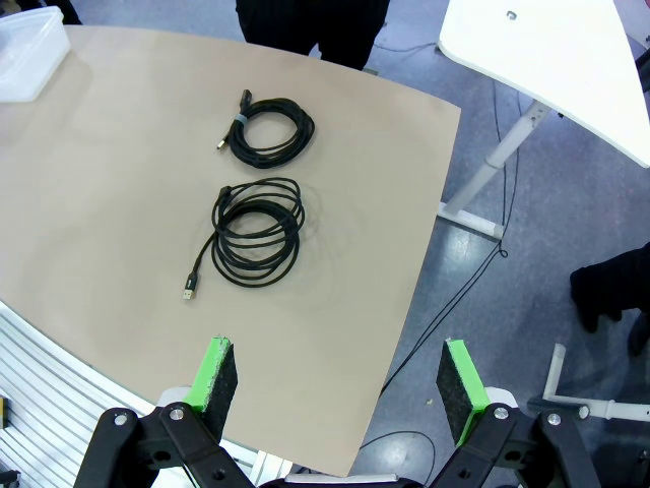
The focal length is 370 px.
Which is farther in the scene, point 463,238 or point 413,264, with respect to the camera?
point 463,238

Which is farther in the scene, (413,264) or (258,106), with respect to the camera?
(258,106)

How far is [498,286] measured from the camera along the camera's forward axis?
55.93 inches

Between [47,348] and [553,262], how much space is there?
1830 mm

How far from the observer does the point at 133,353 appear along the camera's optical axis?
17.50 inches

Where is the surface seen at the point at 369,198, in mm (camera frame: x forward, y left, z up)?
(516, -61, 78)

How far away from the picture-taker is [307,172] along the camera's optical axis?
1.716 feet

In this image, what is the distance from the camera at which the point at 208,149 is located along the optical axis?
52.8 centimetres

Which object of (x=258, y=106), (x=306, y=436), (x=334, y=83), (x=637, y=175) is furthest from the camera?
(x=637, y=175)

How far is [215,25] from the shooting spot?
1.760 metres

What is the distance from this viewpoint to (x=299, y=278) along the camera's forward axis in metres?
0.483

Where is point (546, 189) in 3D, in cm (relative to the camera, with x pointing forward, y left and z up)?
(155.0, -107.9, 31.2)

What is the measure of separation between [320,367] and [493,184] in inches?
55.70

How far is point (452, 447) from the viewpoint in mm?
1248

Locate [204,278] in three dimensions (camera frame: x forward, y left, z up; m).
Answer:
(0.477, 0.164, -0.033)

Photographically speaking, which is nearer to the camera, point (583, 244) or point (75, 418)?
point (75, 418)

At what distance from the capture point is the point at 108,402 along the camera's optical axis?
1.806 feet

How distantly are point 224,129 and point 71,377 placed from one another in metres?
0.546

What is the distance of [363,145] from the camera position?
0.539 metres

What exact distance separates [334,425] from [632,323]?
1.827 meters

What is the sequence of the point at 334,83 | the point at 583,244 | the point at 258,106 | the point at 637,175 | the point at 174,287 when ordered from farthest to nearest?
the point at 637,175 → the point at 583,244 → the point at 334,83 → the point at 258,106 → the point at 174,287

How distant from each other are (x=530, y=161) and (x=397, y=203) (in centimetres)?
146.0

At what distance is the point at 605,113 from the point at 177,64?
910 mm
